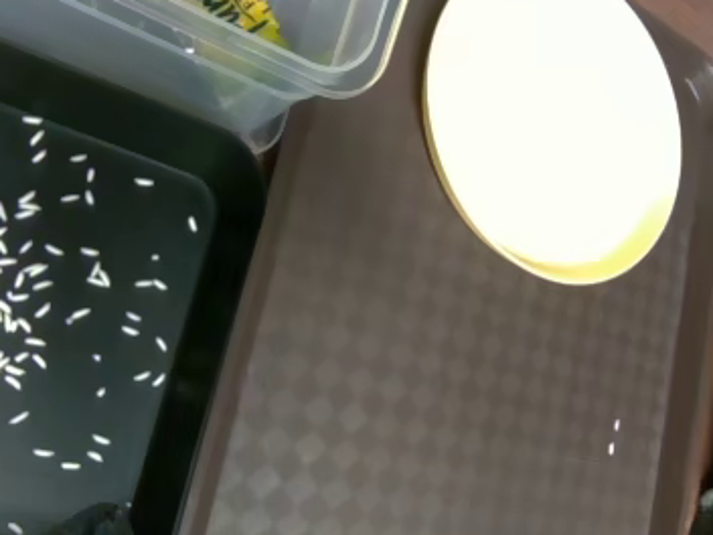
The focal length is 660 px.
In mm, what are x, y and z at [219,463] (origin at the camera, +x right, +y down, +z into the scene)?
(-58, 84, 283)

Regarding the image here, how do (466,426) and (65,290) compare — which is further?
(466,426)

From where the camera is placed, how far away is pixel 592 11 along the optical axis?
39.3 centimetres

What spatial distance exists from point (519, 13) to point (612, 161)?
4.07 inches

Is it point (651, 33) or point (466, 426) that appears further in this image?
point (651, 33)

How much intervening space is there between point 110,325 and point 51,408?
0.125 ft

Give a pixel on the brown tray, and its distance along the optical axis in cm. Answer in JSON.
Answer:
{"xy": [446, 442], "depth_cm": 33.1}

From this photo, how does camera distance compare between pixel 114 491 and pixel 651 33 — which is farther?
pixel 651 33

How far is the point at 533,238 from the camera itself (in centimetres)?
36.3

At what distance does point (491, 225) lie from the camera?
1.148 feet

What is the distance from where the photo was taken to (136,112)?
271mm

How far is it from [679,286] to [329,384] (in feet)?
0.833

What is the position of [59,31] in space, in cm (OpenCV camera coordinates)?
(-9.9, -7.9, 23.3)

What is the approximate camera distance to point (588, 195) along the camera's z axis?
0.383m

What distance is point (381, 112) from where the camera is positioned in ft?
1.101

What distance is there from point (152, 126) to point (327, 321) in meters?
0.112

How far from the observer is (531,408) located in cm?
35.6

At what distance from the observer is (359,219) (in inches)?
12.73
